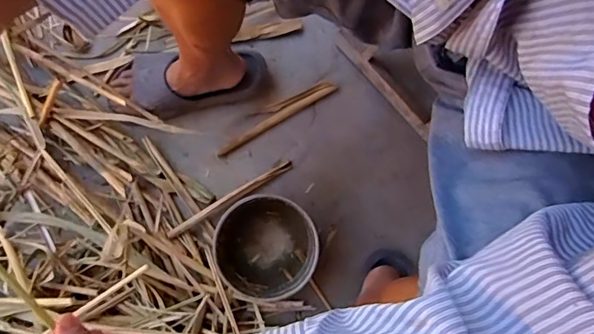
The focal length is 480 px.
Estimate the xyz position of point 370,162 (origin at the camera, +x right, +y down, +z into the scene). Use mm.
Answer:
(128, -7, 839)

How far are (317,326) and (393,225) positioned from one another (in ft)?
1.715

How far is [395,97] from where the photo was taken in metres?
0.833

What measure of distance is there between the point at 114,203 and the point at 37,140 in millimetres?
156

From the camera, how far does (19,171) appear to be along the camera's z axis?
0.746 m

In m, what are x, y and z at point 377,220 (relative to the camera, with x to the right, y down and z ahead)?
(0.139, 0.092, 0.833)

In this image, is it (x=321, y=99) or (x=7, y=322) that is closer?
(x=7, y=322)

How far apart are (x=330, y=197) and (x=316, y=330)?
50.5cm

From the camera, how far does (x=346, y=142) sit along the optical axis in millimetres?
842

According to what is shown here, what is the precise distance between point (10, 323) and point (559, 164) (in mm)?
740

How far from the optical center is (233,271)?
779 mm

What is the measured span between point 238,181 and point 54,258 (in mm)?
309

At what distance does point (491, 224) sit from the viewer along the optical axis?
40.5 cm

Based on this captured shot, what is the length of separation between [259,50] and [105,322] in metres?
0.516

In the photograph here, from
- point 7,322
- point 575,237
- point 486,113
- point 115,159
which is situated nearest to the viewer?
point 575,237

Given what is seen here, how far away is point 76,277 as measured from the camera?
0.744 metres

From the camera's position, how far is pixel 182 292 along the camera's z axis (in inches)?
30.19

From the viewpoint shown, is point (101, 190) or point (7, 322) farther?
point (101, 190)

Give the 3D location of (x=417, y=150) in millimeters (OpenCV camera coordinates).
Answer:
(209, -29, 840)

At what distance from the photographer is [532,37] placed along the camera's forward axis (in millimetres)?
326

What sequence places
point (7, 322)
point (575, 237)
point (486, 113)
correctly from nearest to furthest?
point (575, 237)
point (486, 113)
point (7, 322)

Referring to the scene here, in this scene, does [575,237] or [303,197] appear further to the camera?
[303,197]

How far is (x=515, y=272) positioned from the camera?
305 mm
